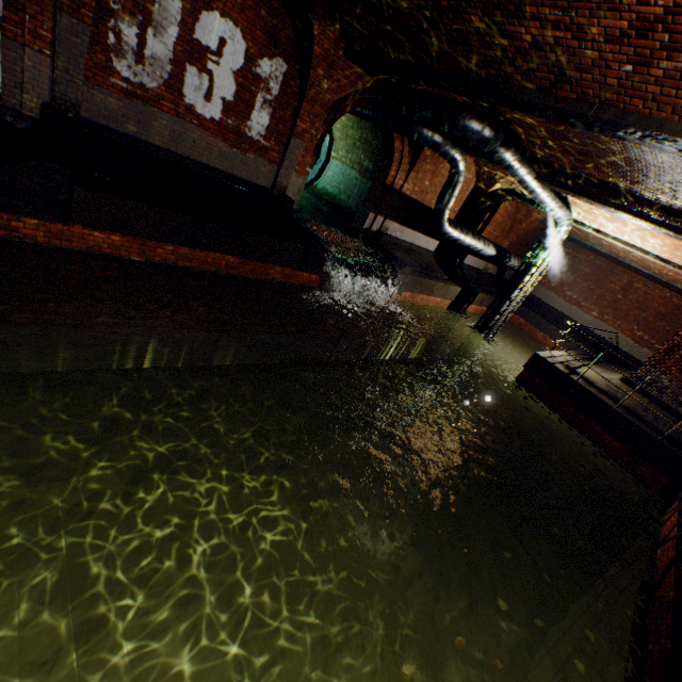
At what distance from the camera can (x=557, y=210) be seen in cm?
1180

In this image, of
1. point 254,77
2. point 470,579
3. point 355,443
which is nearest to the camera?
point 254,77

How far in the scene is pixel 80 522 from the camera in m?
6.41

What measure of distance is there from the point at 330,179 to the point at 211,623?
15871 millimetres

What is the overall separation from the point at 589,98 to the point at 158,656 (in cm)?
1049

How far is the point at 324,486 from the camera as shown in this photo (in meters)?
9.78

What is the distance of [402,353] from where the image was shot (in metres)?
16.8

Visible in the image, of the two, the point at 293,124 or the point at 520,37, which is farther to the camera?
the point at 293,124

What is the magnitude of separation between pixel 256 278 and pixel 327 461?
597cm

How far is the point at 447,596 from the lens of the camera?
8414mm

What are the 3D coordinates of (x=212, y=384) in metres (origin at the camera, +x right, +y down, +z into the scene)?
(-3.79, 1.27, 10.07)

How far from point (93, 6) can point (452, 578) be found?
47.5 feet

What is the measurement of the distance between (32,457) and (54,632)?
3198 mm

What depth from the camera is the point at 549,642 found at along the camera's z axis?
24.2 ft

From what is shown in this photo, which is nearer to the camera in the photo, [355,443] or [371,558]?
[371,558]

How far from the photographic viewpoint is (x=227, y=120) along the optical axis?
850 centimetres

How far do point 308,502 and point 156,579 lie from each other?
3.69 metres

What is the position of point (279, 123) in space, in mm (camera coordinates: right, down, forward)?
(-1655, -5886, 9211)

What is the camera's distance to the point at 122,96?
716 cm

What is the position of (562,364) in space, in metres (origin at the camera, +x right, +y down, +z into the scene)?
(7.82, 0.85, 12.05)

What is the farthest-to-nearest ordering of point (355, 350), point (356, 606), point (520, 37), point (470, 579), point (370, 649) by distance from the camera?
point (355, 350) > point (470, 579) > point (356, 606) > point (370, 649) > point (520, 37)

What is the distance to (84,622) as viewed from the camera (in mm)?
5379

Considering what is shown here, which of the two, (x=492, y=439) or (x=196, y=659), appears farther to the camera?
(x=492, y=439)
